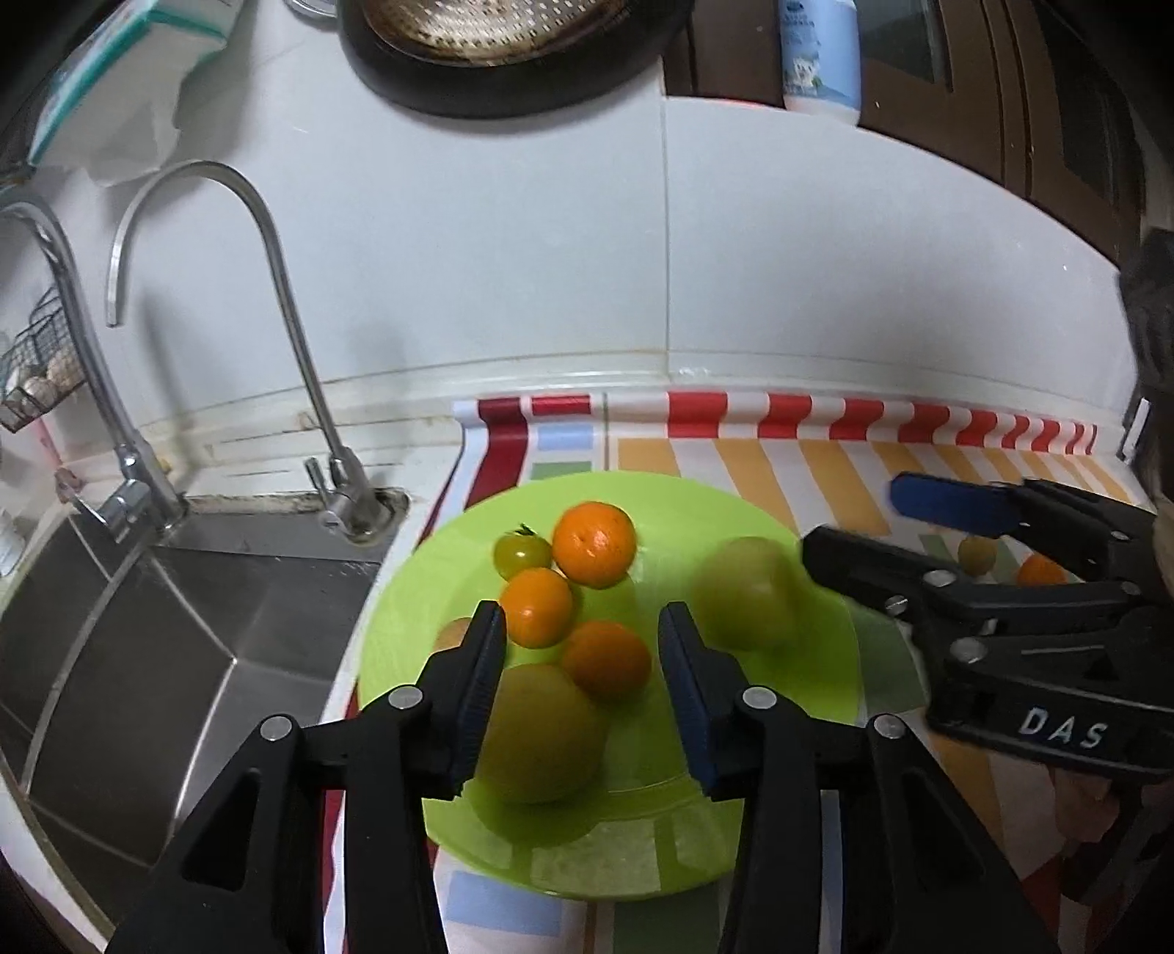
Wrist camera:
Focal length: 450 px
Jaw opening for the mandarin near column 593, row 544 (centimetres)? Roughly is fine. 4 centimetres
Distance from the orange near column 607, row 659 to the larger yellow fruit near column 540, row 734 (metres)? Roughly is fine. 0.04 metres
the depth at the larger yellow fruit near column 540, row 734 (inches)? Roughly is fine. 5 inches
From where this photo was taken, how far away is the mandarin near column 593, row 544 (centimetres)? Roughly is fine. 20 centimetres
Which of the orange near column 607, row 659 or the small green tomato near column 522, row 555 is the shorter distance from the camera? the orange
